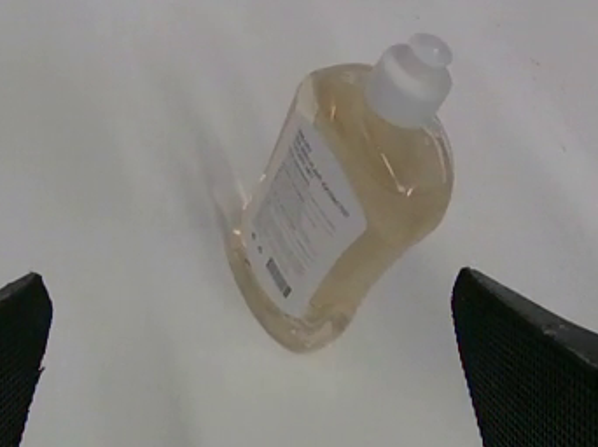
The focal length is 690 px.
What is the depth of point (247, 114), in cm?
48.6
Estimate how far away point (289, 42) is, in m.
0.55
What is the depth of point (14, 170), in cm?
40.4
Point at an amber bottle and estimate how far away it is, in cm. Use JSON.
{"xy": [348, 203], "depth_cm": 29.2}
